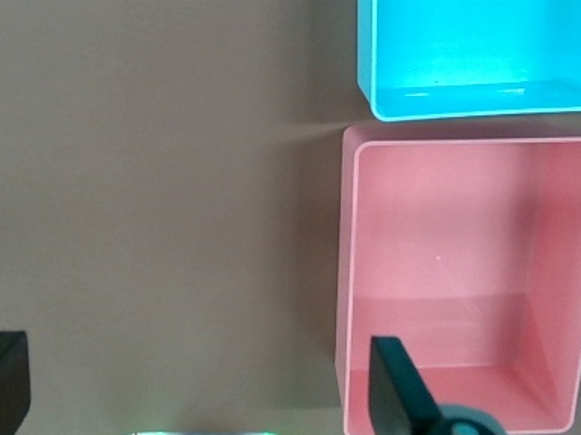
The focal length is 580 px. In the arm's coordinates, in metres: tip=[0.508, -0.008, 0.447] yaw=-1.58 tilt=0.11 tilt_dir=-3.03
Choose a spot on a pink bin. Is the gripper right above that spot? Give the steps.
Pink bin: at (349, 287)
Where the gripper would land: (221, 97)
Offset right in the image ≈ 0.121 m
Offset up in the image ≈ -0.171 m
Image right, in the arm's axes = (cos(yaw), sin(yaw)) = (cos(-1.58), sin(-1.58)) = (-0.009, -1.000)
Image up, in the arm's axes = (-sin(yaw), cos(yaw)) = (1.000, -0.009)
Move = offset right × image right + offset up × image up = 0.121 × (-0.009, -1.000) + (-0.171) × (1.000, -0.009) = (-0.172, -0.119) m
Target = tip + move = (0.508, -0.008) + (-0.172, -0.119) = (0.336, -0.127) m
Length of the move = √((-0.172)² + (-0.119)²) = 0.209 m
Lined up (within 0.02 m)? 0.209 ≥ 0.02, so no
